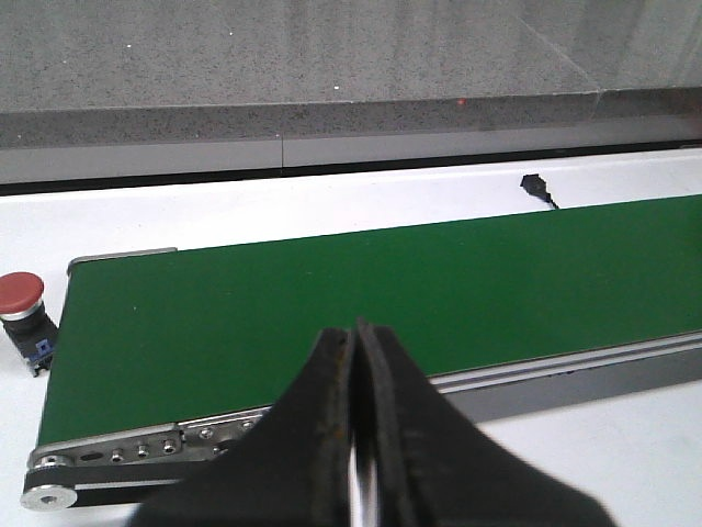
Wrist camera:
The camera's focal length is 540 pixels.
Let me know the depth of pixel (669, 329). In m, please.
In this image, the depth of pixel (669, 329) is roughly 0.397 meters.
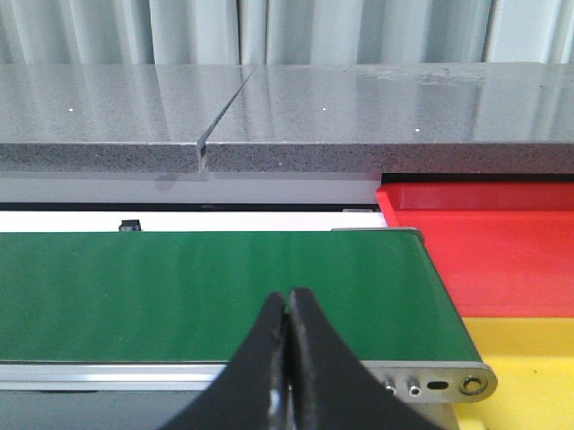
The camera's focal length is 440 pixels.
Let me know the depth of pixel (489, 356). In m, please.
In this image, the depth of pixel (489, 356) is roughly 0.339 meters.
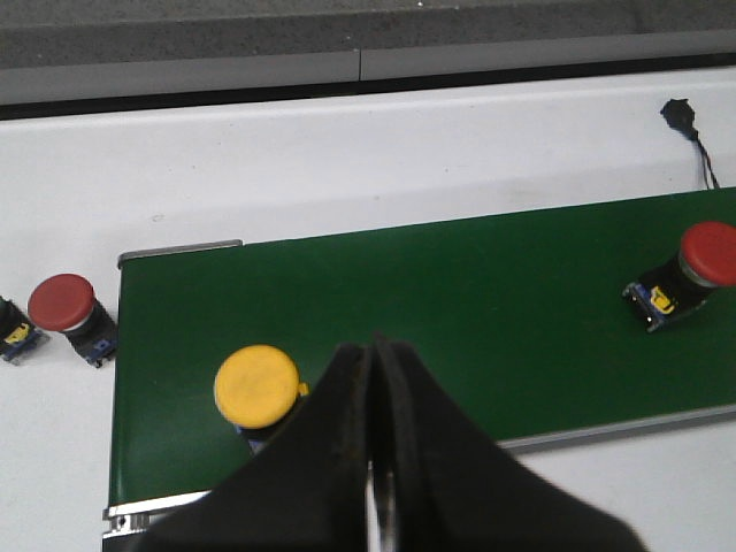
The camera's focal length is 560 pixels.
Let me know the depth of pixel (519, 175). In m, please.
In this image, the depth of pixel (519, 175) is roughly 0.486 meters.
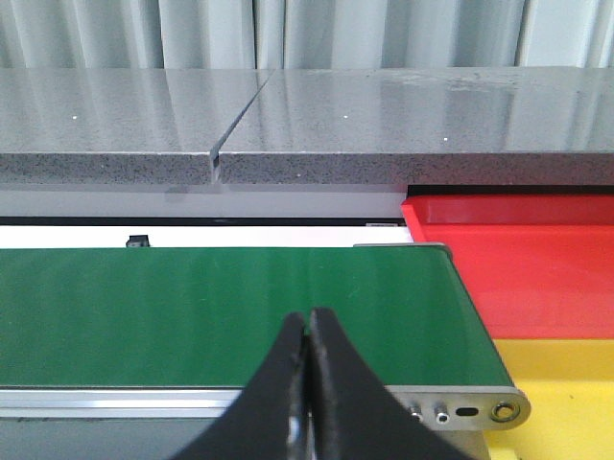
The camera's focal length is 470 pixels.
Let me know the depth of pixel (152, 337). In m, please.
In this image, the depth of pixel (152, 337) is roughly 0.289 meters.
